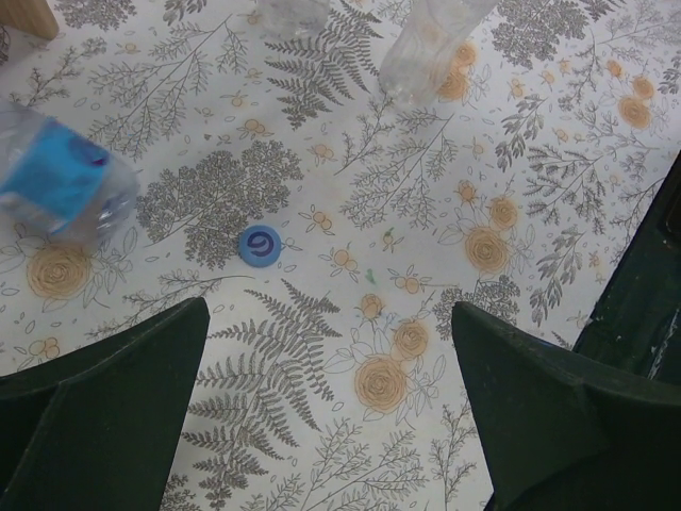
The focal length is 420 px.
A sideways reach starts at the loose blue bottle cap located at (260,245) and ends at the labelled bottle located at (59,181). Which image direction is that, left or right? Answer: Left
To make the loose blue bottle cap located at (260,245) bump the labelled bottle located at (59,181) by a sideways shove, should the shove go leftward or rightward, as the camera sees it? Answer: Leftward
